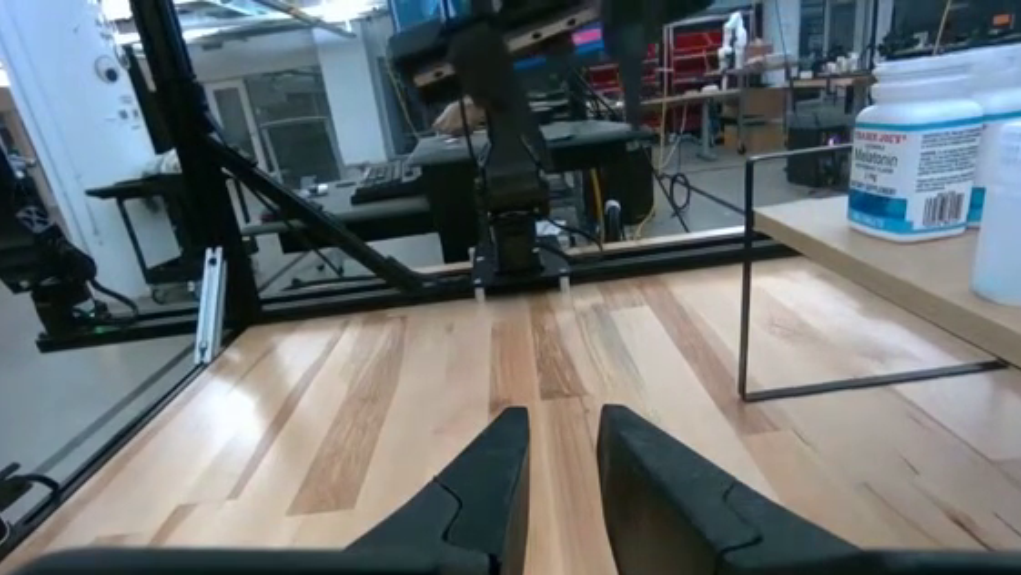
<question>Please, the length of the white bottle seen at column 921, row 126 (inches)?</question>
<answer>My estimate is 3 inches.</answer>
